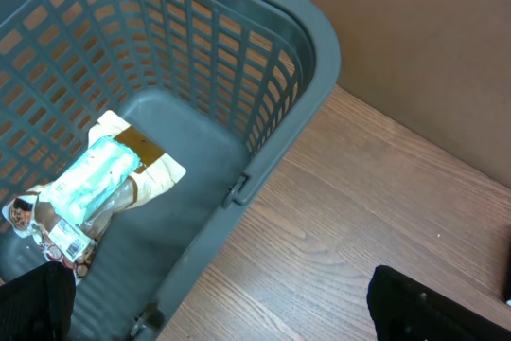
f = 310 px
- How far would the fingers have to move in a straight line to touch the basket at 213,70?
- About 32.3 centimeters.
